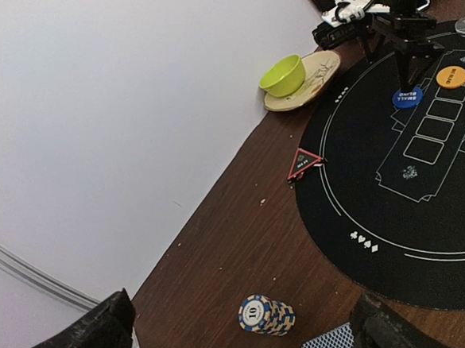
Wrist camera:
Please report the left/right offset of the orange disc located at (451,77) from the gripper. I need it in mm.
right 299 mm
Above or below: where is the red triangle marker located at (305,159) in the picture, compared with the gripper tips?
above
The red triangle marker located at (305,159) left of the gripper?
no
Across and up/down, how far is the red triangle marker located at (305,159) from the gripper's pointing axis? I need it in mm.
right 98 mm, down 59 mm
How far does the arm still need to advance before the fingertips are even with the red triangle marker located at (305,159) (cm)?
31.3 cm
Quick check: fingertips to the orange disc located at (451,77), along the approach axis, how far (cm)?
25.2 cm
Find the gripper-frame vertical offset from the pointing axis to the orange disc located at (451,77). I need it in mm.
up 95 mm
